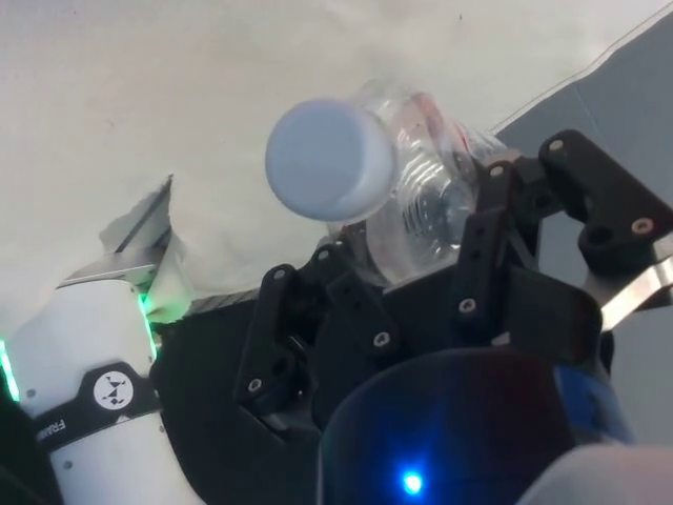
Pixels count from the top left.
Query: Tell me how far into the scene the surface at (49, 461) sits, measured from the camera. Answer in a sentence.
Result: The distance from the camera to the surface at (49, 461) is 63.1 cm.
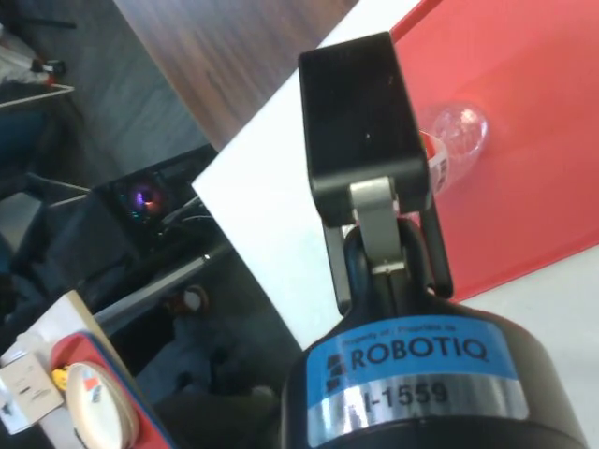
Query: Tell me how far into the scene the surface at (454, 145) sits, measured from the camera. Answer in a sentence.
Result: The distance from the camera to the surface at (454, 145) is 48.6 cm.
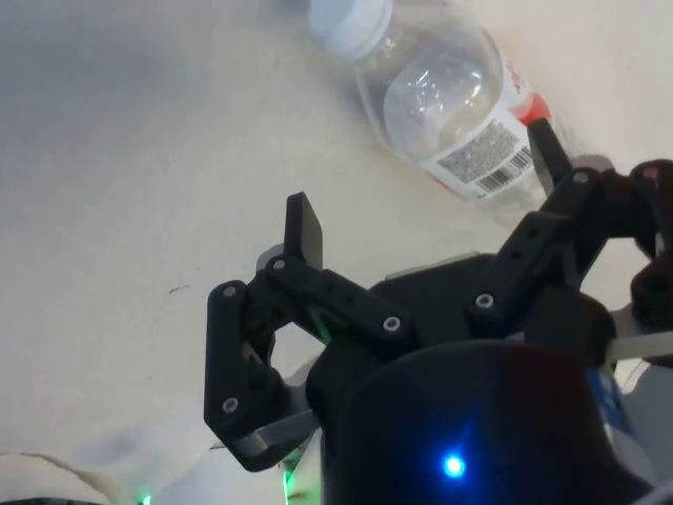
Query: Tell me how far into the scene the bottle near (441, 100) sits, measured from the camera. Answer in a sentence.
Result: The distance from the camera to the bottle near (441, 100) is 27.1 cm.
